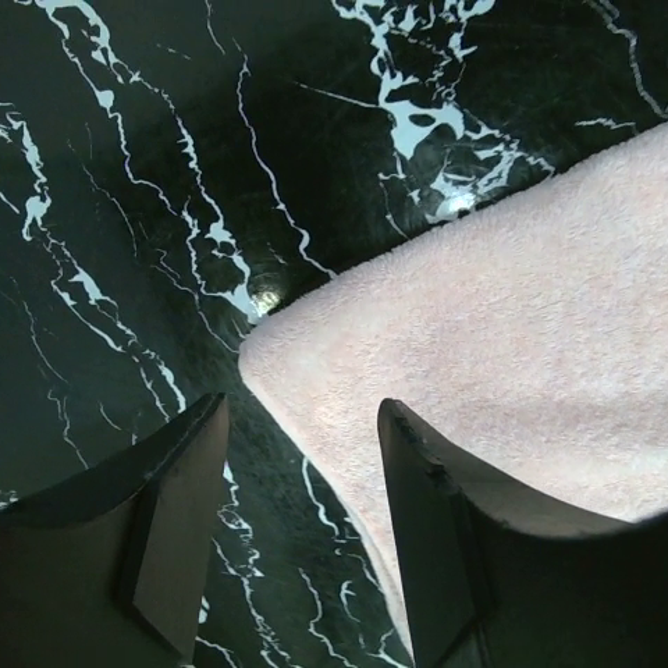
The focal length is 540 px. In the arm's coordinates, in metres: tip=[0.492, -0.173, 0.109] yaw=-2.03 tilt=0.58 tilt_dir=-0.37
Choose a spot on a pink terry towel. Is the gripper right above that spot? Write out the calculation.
Pink terry towel: pixel (565, 327)
Spot straight below the gripper: (317, 324)
Gap right in the picture ~ 0.106 m
Gap up in the picture ~ 0.001 m
Picture right, in the arm's axes = (cos(yaw), sin(yaw)) = (cos(-2.03), sin(-2.03)) = (-0.443, -0.896)
Picture up, in the arm's axes = (-sin(yaw), cos(yaw)) = (0.896, -0.443)
Move = gap right * picture right + gap up * picture up = 0.106 * (-0.443, -0.896) + 0.001 * (0.896, -0.443) = (-0.046, -0.095) m
New position = tip + move = (0.492, -0.173) + (-0.046, -0.095) = (0.446, -0.268) m
Length of the move = sqrt((-0.046)**2 + (-0.095)**2) = 0.106 m
Lined up (within 0.02 m)? 0.106 >= 0.02, so no
